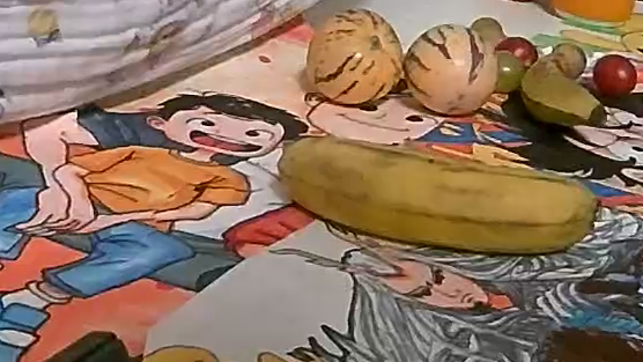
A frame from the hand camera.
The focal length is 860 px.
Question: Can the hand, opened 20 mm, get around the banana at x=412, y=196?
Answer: No.

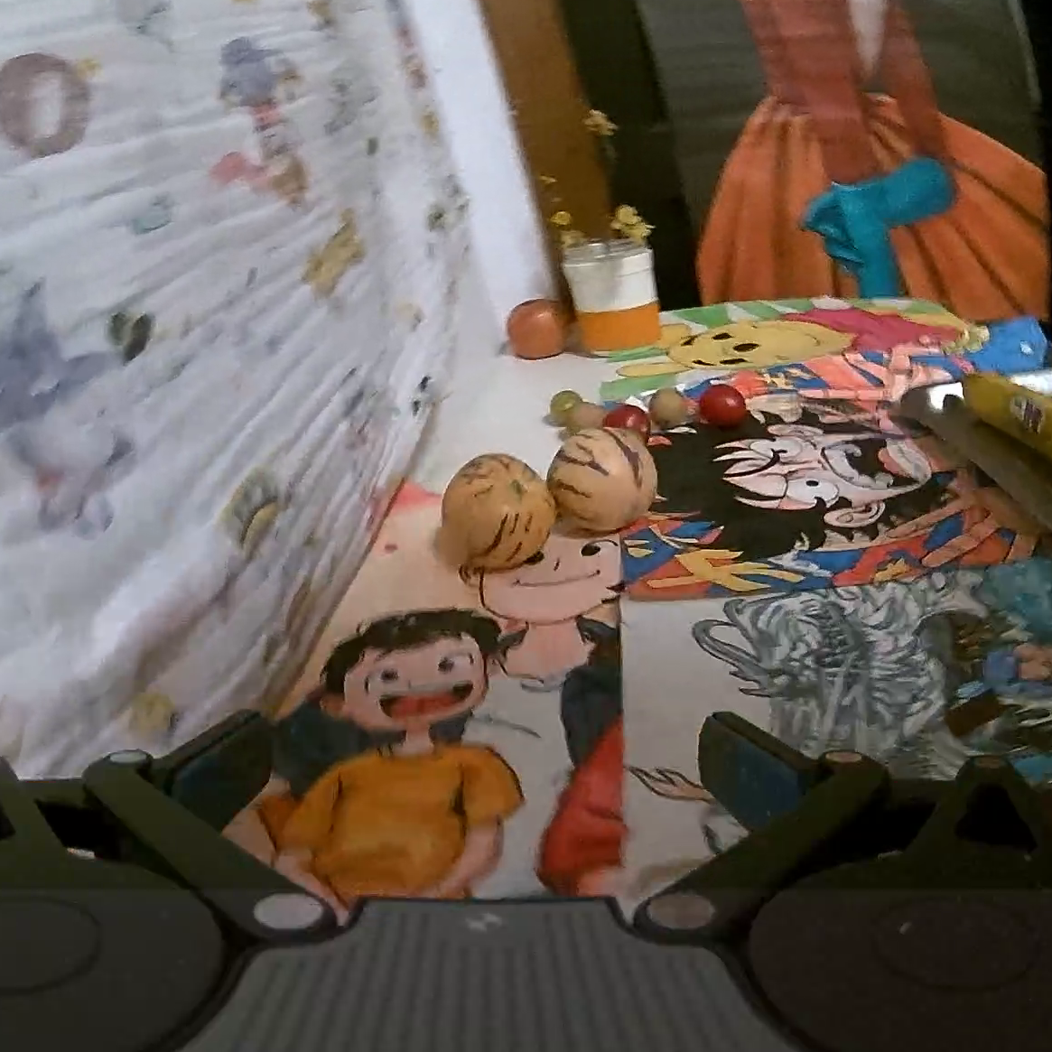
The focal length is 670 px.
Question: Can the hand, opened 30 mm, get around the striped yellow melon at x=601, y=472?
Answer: No.

